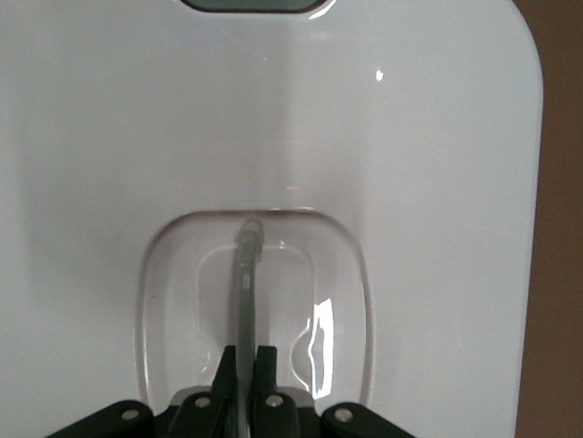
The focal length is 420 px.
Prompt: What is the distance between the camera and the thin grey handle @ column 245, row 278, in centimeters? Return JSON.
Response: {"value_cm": 18.4}

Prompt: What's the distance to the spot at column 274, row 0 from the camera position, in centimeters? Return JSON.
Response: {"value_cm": 17.8}

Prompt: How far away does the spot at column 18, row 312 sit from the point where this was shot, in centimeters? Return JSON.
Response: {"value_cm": 18.6}

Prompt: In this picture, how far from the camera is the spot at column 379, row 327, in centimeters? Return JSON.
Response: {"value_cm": 20.6}

